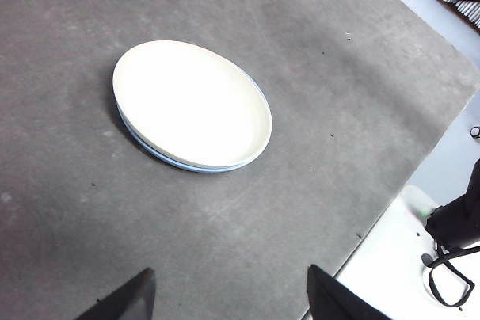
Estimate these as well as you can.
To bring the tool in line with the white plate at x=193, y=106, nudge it left.
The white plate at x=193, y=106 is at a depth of forty-eight centimetres.
